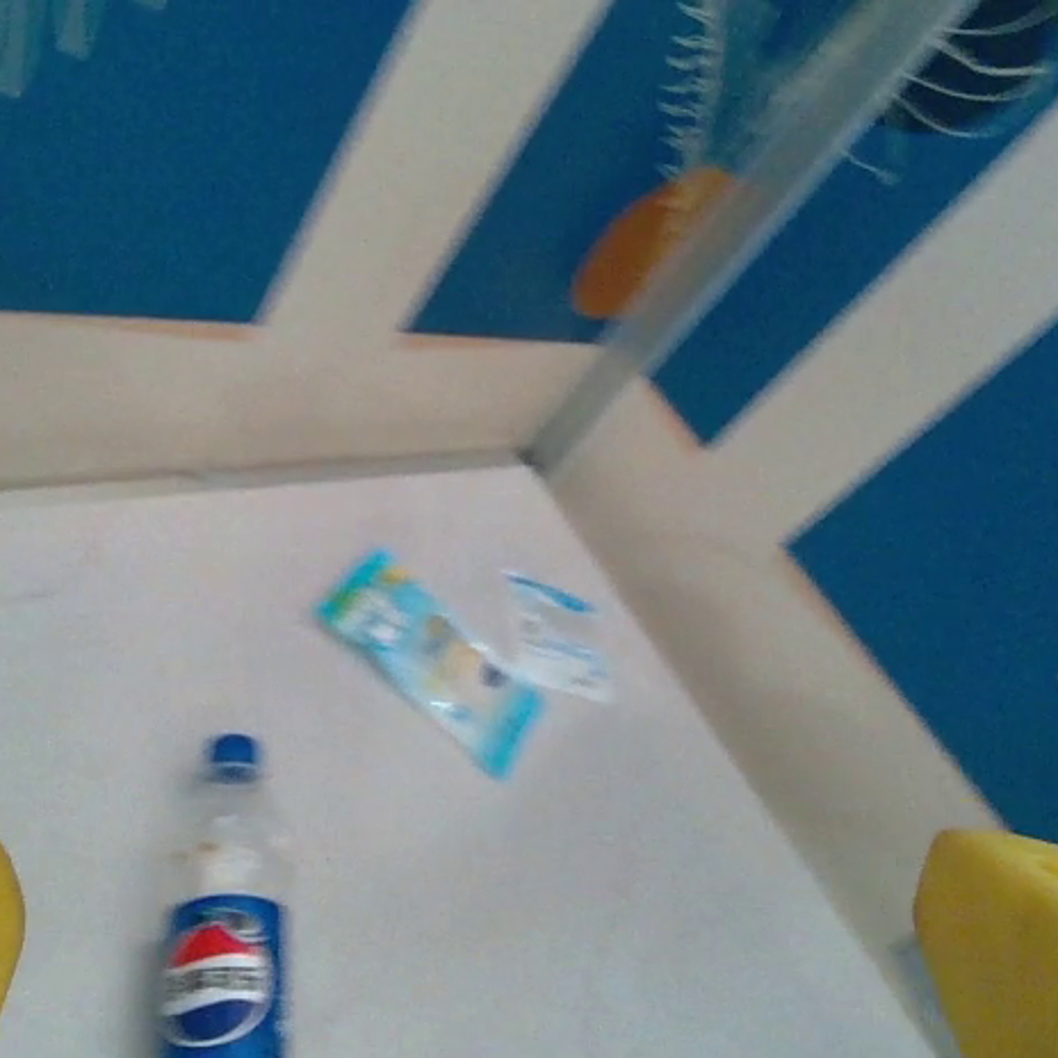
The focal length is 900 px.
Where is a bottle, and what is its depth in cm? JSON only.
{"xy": [224, 981], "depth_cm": 39.4}
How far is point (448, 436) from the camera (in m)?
0.839
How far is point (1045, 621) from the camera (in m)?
0.649
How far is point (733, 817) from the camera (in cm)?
72.1
